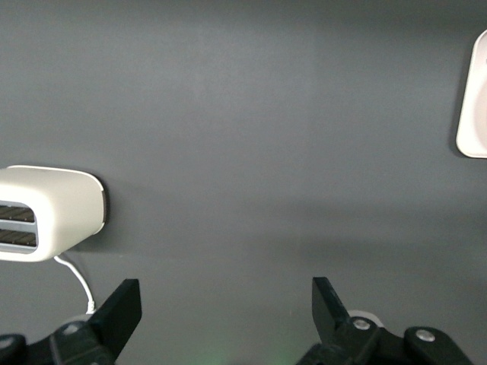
How far does the hand need to go straight ahead to be even with the toaster located at (54, 209) (metres)? Format: JSON
Answer:
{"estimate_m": 0.31}
